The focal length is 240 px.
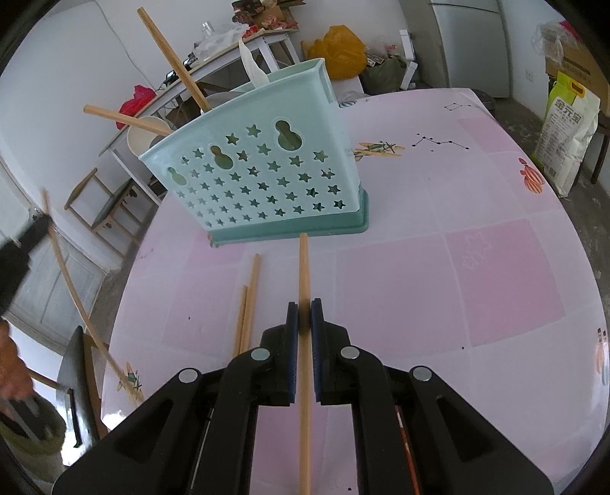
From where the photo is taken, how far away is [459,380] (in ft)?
0.359

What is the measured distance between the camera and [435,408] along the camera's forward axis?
5.1 centimetres

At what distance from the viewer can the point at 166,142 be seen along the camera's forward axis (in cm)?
16.0

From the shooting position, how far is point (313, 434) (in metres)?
0.124

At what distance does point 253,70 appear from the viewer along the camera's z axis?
12.3 cm

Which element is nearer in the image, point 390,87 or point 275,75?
point 275,75

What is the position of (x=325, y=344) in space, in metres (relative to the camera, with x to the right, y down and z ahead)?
(0.009, 0.036, 0.086)

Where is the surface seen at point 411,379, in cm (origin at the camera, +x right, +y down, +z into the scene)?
(3.8, 4.5, 6.7)

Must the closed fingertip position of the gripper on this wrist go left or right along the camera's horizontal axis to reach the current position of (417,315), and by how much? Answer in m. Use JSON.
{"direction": "right", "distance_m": 0.081}

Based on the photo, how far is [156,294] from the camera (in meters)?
0.273

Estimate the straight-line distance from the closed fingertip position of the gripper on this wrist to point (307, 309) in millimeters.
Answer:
5

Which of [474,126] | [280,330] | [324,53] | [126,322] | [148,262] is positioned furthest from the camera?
[324,53]

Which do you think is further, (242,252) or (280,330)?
(242,252)

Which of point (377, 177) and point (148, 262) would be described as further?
point (148, 262)

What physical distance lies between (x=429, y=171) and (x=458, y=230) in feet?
0.289

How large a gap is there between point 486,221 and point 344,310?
15.3 centimetres

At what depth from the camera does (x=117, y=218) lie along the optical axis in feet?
4.830

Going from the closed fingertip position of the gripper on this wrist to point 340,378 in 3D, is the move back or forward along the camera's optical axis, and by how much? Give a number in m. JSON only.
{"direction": "back", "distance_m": 0.058}

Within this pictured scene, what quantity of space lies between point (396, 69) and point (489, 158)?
177.2 centimetres

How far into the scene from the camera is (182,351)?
20.4cm

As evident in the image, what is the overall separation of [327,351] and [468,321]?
0.386ft

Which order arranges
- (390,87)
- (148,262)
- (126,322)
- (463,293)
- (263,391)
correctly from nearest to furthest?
1. (263,391)
2. (463,293)
3. (126,322)
4. (148,262)
5. (390,87)

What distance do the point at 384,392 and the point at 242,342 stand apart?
149 mm

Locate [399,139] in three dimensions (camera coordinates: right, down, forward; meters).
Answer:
(0.133, -0.153, 0.275)

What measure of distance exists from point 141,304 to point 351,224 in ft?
1.000

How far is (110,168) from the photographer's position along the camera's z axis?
1.388 m

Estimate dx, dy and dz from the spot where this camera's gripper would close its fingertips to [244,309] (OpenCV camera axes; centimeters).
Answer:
(-5.4, 1.7, 7.7)
